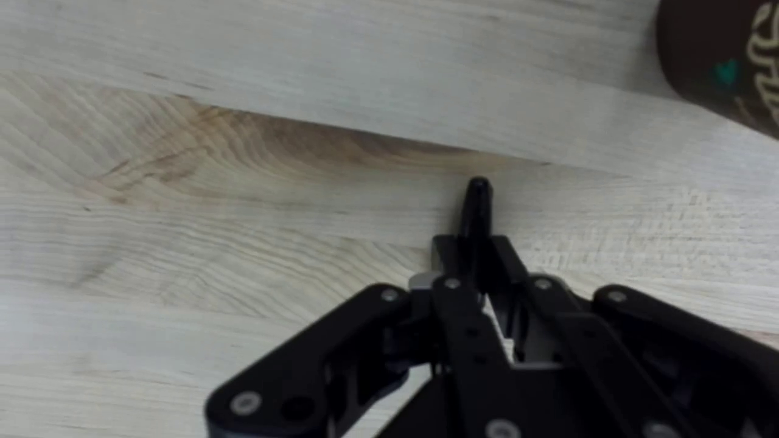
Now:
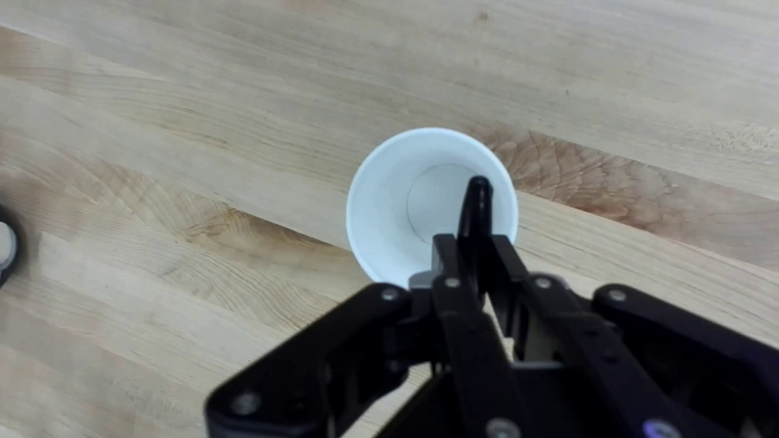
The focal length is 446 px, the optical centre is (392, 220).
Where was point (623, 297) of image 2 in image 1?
on the gripper
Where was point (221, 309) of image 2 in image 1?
[238, 320]
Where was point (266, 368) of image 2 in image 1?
on the gripper
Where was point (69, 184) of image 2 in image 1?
out of view
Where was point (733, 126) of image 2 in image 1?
out of view
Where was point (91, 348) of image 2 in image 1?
out of view
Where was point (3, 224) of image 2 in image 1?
out of view
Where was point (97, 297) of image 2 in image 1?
out of view
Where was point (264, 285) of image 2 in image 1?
[324, 258]
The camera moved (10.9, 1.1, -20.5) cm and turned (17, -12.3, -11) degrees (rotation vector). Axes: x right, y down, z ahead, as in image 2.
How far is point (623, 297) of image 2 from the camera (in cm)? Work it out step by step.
Match in image 1: it moves with the camera, so can't triangulate
Estimated depth: about 11.9 cm
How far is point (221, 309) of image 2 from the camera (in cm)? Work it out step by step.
Match in image 1: (238, 320)
Lens distortion: small
Corrected for the turn = (238, 320) rotated by (-17, 12.3, 11) degrees = (299, 437)
Parallax in y = 437 - 309 = 128 px
Pixels from centre = 437 - 220 = 217 px
Depth = (focal length * move down - pixels from centre * move ahead) / parallax = (446 * 1.1 - 217 * (-20.5)) / 128 = (490.6 - (-4448.5)) / 128 = 4939.1 / 128 = 38.6 cm
